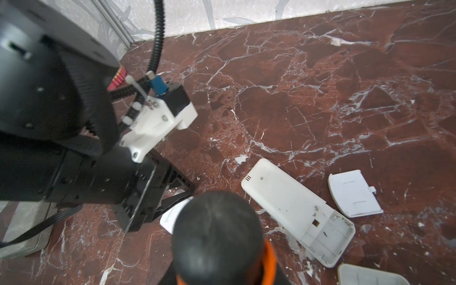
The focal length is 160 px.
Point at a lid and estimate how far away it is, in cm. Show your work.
Pixel: (353, 197)
Edges: (332, 197), (375, 190)
Apparent size = √((375 - 332)² + (197 - 190)²) = 44 px
Physical size ≈ 5.0 cm
Distance from the camera = focal length · physical size / apparent size = 160 · 5.0 / 44 = 18.2 cm
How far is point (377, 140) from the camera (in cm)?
21.7
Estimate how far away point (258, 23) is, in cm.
42.8
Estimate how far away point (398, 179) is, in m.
0.19
